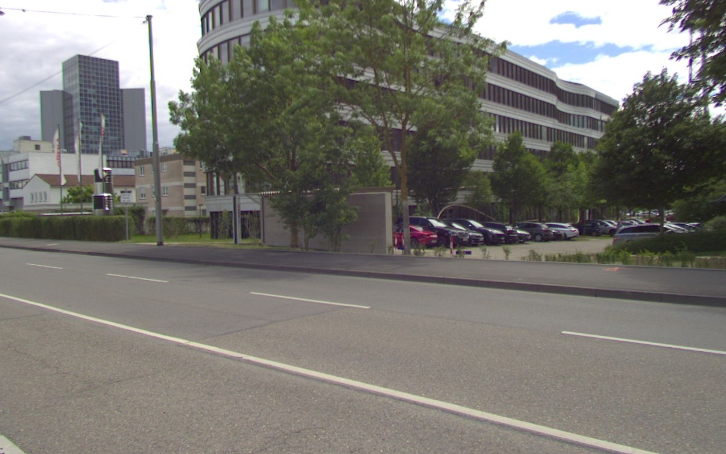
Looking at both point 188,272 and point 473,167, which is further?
point 473,167

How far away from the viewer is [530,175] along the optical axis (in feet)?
162

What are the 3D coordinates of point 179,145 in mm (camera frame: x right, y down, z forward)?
(-7761, -3314, 21966)

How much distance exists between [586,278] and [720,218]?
3160 cm

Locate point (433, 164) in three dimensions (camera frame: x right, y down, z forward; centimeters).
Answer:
(501, -440, 3923)

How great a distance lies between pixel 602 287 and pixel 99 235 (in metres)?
27.1

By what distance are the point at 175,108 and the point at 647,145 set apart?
20919 mm

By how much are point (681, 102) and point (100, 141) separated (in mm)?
31998

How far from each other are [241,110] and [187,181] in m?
47.0

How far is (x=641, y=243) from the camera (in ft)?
87.2

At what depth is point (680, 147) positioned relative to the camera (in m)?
24.4

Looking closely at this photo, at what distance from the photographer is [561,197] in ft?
161

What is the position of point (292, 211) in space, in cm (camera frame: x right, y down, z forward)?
(-264, -55, 1983)

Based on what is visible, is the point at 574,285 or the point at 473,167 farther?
the point at 473,167

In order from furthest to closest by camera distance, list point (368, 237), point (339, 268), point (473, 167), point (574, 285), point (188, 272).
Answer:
point (473, 167) > point (368, 237) > point (188, 272) > point (339, 268) > point (574, 285)

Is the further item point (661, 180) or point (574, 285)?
point (661, 180)

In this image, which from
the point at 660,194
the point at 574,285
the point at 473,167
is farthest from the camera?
the point at 473,167

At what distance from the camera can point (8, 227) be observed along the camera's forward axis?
39575 mm

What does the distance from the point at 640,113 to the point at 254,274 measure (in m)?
21.6

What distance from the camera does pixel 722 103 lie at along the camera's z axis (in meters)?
15.8

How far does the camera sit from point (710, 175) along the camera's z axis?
1067 inches

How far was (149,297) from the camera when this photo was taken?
33.5 feet

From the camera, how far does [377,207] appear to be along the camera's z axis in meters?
20.6
